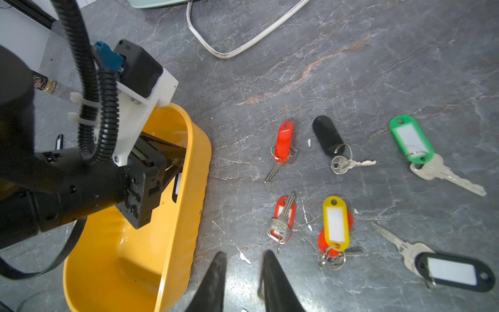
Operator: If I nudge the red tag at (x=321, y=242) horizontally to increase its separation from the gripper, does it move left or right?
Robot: right
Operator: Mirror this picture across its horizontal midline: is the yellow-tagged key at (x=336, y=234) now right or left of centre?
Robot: right
